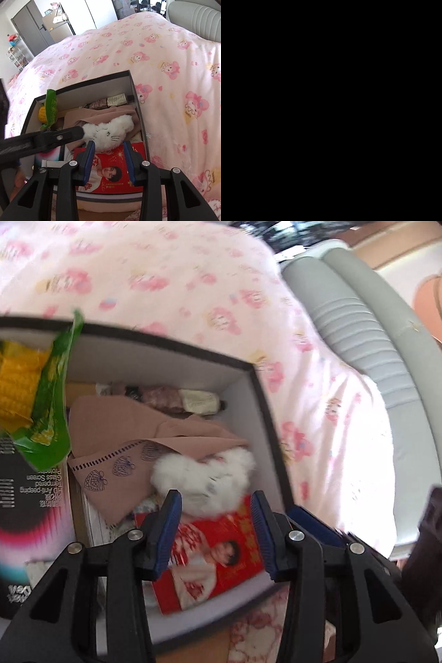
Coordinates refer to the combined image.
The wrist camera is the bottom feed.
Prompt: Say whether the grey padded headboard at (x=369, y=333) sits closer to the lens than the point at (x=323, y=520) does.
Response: No

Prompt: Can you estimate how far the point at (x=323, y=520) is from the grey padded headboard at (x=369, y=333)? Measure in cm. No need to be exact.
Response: 81 centimetres

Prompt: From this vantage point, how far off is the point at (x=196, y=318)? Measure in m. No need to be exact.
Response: 0.35 metres

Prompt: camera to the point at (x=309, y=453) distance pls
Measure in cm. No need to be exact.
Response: 42 centimetres

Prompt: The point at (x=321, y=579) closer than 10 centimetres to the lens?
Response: Yes

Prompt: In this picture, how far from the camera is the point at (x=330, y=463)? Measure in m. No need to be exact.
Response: 0.41 metres

